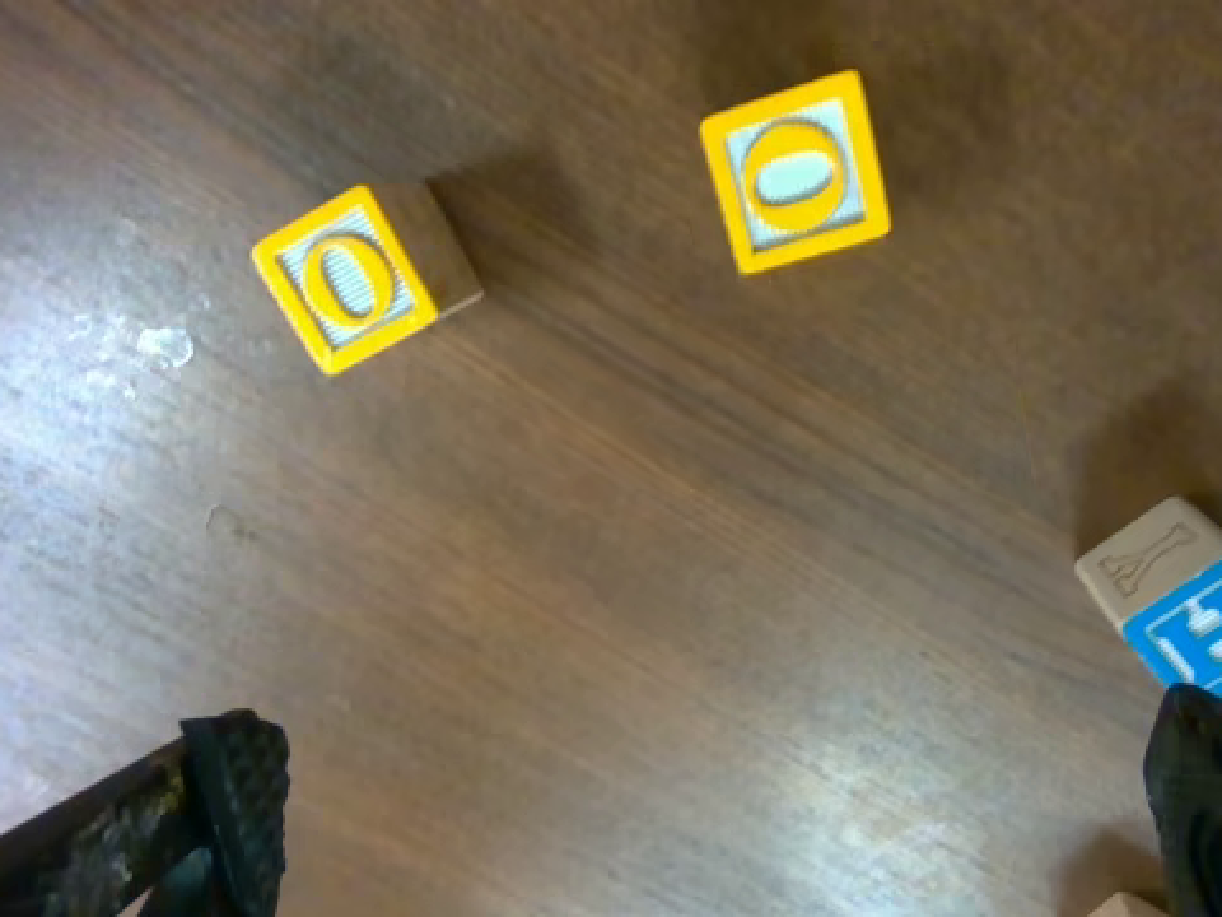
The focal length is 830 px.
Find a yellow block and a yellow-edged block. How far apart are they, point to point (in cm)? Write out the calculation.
Yellow block: pixel (800, 128), depth ≈ 15.2 cm
Yellow-edged block: pixel (365, 289), depth ≈ 17.1 cm
Offset in the image plane ≈ 9.1 cm
Depth offset = 17.1 − 15.2 = 1.9 cm
Total distance = √(offset in the image plane² + depth offset²) = √(9.1² + 1.9²) = 9.3 cm
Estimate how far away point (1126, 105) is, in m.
0.173
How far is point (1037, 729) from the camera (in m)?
0.226
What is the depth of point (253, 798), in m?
0.082
